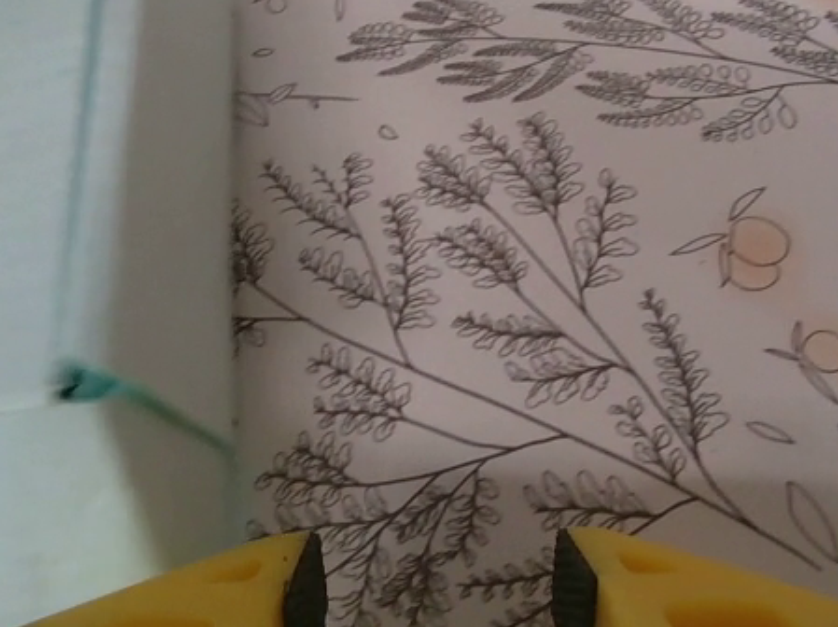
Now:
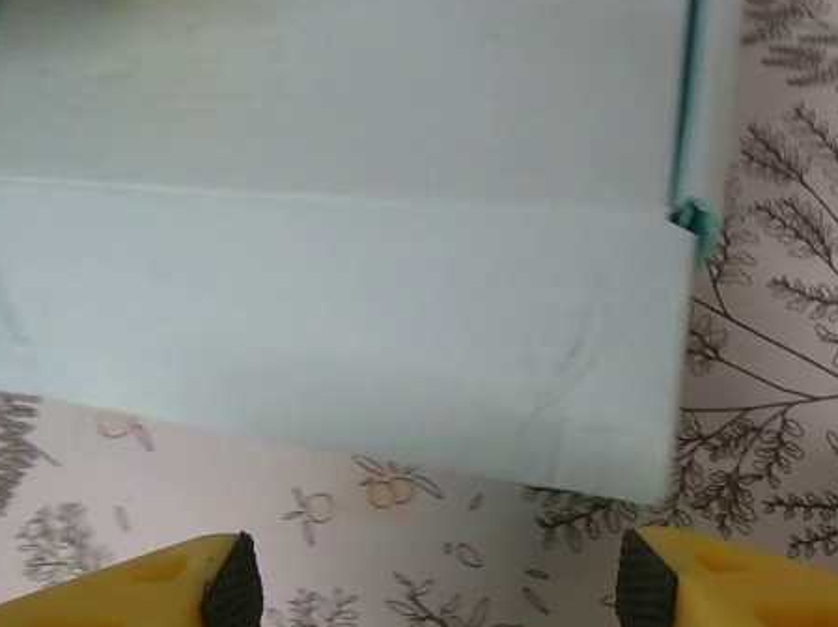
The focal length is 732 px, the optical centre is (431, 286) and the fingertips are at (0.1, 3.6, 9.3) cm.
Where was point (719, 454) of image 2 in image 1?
[407, 533]
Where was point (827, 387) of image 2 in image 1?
[521, 433]
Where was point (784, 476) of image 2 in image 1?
[480, 549]
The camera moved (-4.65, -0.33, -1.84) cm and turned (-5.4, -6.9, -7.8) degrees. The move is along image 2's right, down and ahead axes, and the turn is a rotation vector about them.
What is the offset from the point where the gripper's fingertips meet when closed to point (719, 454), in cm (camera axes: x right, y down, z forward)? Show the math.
Match in image 1: (407, 533)
Lens distortion: small
With the camera's turn undone = (407, 533) rotated by (5.4, 6.9, 7.8) degrees = (467, 459)
Parallax in x = 467 − 719 = -252 px
Pixels from centre = 467 − 431 = 36 px
Depth = (focal length × move right − pixels from centre × move ahead) ÷ parallax = (732 × (-4.65) − 36 × (-1.84)) ÷ (-252) = (-3403.8 − (-66.24)) ÷ (-252) = -3337.56 ÷ (-252) = 13.2 cm
Right of the camera = (x − centre x) × depth ÷ focal length = (719 − 431) × 13.2 ÷ 732 = 5.2 cm
Down from the camera = (y − centre y) × depth ÷ focal length = (454 − 286) × 13.2 ÷ 732 = 3.0 cm
From the fingertips = (right, down, depth) − fingertips = (5.2, 3.0, 13.2) − (0.1, 3.6, 9.3) = (5.1, -0.6, 3.9) cm
Between the fingers? no
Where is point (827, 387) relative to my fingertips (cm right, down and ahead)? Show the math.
Match in image 1: (521, 433)
Lens distortion: small
With the camera's turn undone = (521, 433) rotated by (5.4, 6.9, 7.8) degrees = (594, 382)
Parallax in x = 594 − 827 = -233 px
Pixels from centre = 594 − 431 = 163 px
Depth = (focal length × move right − pixels from centre × move ahead) ÷ parallax = (732 × (-4.65) − 163 × (-1.84)) ÷ (-233) = (-3403.8 − (-299.92)) ÷ (-233) = -3103.88 ÷ (-233) = 13.3 cm
Right of the camera = (x − centre x) × depth ÷ focal length = (827 − 431) × 13.3 ÷ 732 = 7.2 cm
Down from the camera = (y − centre y) × depth ÷ focal length = (387 − 286) × 13.3 ÷ 732 = 1.8 cm
From the fingertips = (right, down, depth) − fingertips = (7.2, 1.8, 13.3) − (0.1, 3.6, 9.3) = (7.1, -1.8, 4.0) cm
Between the fingers? no
